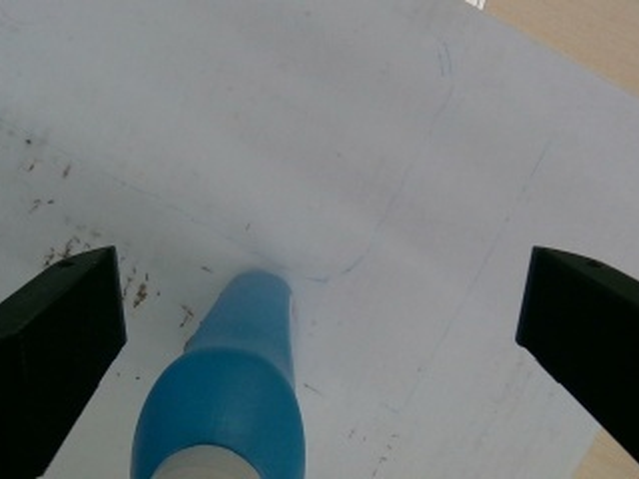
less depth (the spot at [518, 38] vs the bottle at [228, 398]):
the bottle at [228, 398]
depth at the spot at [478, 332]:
29.6 cm
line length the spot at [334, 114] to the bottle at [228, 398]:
20.5 cm
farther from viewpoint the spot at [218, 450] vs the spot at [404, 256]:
the spot at [404, 256]
